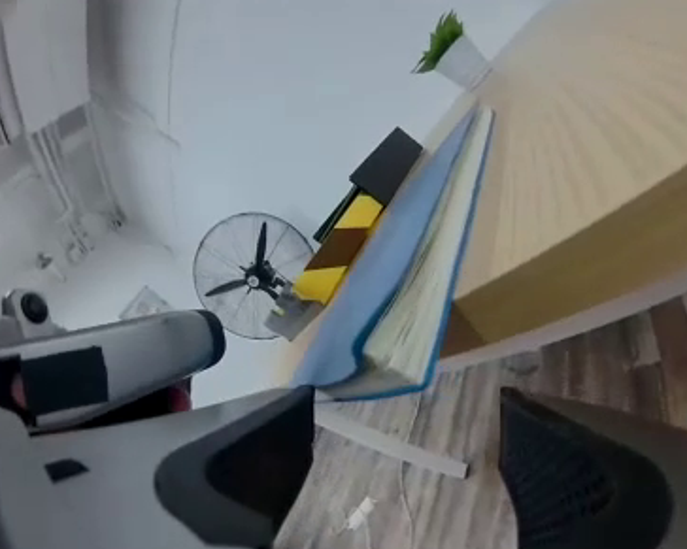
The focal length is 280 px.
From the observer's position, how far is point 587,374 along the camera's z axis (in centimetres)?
59.0

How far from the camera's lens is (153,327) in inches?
3.86

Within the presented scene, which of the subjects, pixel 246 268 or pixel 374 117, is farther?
pixel 246 268

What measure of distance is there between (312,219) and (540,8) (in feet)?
4.65

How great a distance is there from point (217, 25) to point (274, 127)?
54.1cm

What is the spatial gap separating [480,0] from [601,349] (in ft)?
3.58

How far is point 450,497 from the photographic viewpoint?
0.82 m

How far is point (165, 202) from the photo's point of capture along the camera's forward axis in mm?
2362

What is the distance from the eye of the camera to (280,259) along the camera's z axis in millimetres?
1699

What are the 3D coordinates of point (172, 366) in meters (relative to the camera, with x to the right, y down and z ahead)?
(-0.062, 0.033, 0.099)

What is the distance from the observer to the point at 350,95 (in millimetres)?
991

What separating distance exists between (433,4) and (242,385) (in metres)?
3.34

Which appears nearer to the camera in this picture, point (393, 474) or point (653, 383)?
point (653, 383)

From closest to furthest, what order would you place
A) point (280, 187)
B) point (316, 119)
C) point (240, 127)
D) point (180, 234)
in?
1. point (316, 119)
2. point (240, 127)
3. point (280, 187)
4. point (180, 234)

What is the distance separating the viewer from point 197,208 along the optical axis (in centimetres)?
214.7

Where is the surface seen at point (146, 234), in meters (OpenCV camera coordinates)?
(-2.272, -0.407, 3.070)

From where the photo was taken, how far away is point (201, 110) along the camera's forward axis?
4.607 feet

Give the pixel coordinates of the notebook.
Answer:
(401, 261)
